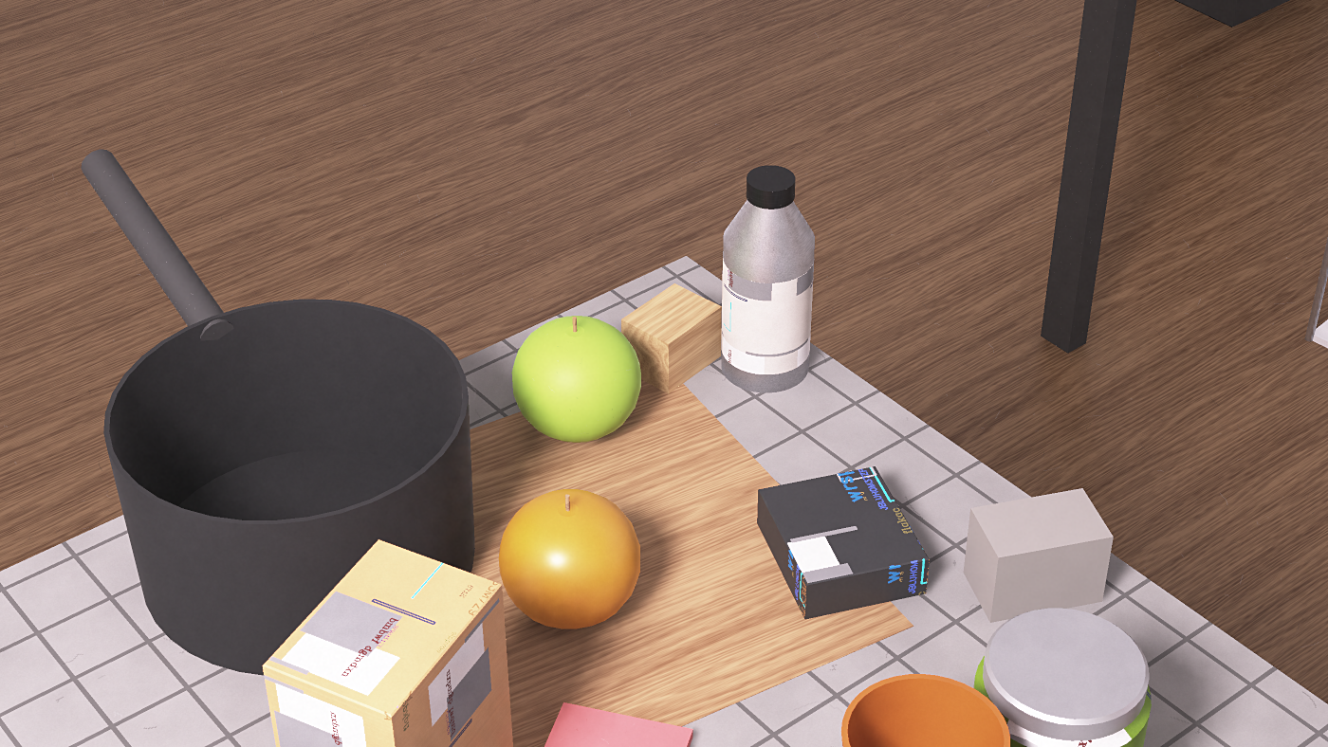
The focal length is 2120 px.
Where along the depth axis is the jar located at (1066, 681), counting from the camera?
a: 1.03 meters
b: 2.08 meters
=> a: 1.03 meters
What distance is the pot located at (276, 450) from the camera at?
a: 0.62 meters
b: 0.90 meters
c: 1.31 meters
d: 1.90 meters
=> c: 1.31 meters
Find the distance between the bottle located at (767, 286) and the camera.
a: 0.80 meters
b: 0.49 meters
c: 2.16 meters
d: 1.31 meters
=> d: 1.31 meters
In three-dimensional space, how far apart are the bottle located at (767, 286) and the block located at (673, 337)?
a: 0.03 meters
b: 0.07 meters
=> b: 0.07 meters
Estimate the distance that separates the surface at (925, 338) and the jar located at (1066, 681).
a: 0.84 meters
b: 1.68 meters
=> b: 1.68 meters
